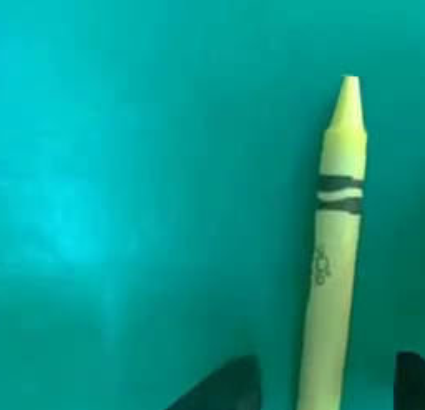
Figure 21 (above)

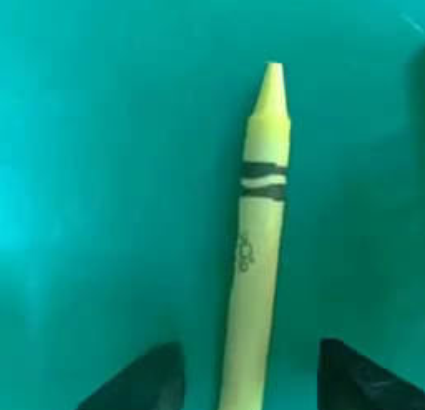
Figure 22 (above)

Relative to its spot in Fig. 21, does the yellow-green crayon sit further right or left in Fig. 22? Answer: left
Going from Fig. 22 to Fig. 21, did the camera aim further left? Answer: yes
